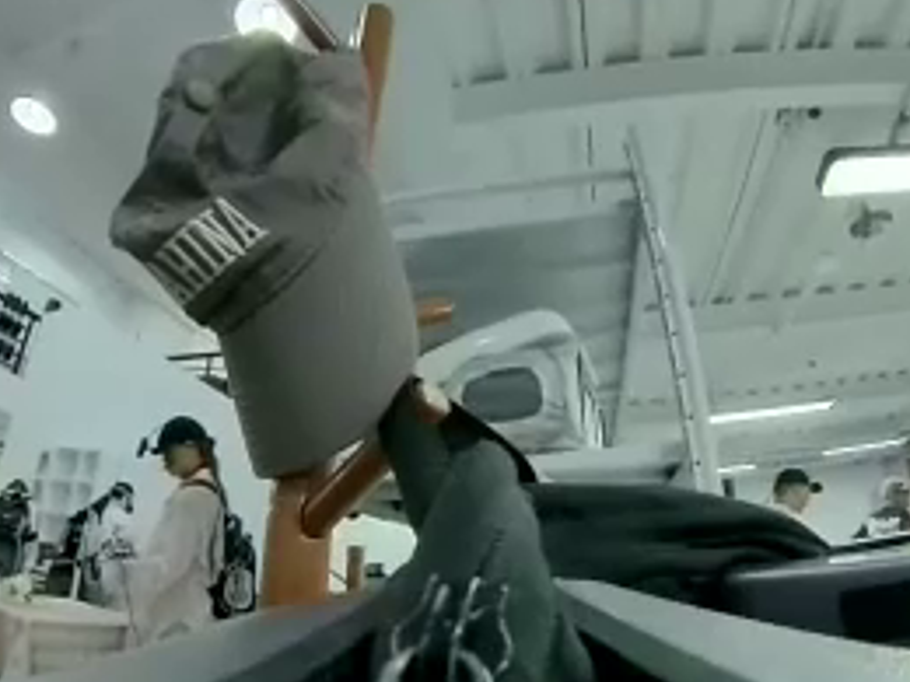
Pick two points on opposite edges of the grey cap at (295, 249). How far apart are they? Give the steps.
Actual size: about 10.7 cm
Edges: (155, 279), (391, 230)
Size in pixels = sqrt((391 - 155)^2 + (279 - 230)^2) = 241 px
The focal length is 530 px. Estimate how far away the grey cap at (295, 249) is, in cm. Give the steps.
Depth = focal length * actual size / size in pixels = 530 * 10.7 / 241 = 23.5 cm
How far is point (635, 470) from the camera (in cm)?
68.3
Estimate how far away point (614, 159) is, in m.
2.17
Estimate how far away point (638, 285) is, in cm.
106.7
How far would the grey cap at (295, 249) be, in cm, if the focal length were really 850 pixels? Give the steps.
Depth = focal length * actual size / size in pixels = 850 * 10.7 / 241 = 37.7 cm
